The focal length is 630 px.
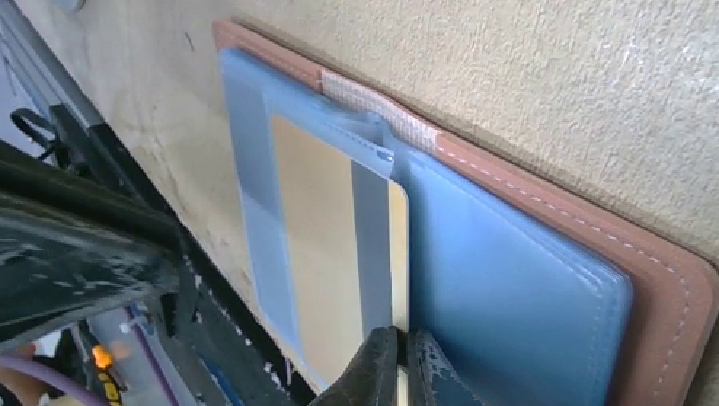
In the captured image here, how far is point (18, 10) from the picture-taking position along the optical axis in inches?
21.81

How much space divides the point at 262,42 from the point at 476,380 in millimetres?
106

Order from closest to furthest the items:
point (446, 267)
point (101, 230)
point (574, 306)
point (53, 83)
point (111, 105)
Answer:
point (574, 306) → point (446, 267) → point (101, 230) → point (111, 105) → point (53, 83)

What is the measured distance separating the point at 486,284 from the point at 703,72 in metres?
0.056

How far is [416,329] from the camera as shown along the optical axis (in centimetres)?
13.7

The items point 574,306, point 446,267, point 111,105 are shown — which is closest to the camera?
point 574,306

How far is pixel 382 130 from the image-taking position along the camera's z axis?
0.139 metres

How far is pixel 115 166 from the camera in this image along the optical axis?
1.261 feet

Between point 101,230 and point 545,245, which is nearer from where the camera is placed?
point 545,245

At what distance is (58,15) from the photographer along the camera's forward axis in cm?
40.2

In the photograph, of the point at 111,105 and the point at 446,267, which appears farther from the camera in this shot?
the point at 111,105

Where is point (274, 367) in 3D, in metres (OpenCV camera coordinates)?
(-0.036, 0.071, 0.271)

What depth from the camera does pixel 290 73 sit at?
6.65 inches

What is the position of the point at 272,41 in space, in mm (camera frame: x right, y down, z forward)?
(-23, -43, 173)

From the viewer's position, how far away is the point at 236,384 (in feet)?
1.073

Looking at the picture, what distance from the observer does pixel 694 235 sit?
8.6 centimetres

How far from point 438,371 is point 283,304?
110 millimetres

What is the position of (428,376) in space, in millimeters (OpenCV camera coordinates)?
(12, 29, 105)

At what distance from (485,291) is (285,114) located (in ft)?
0.239

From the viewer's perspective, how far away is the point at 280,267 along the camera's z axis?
20.1 centimetres

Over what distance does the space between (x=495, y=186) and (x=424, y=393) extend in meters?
0.040
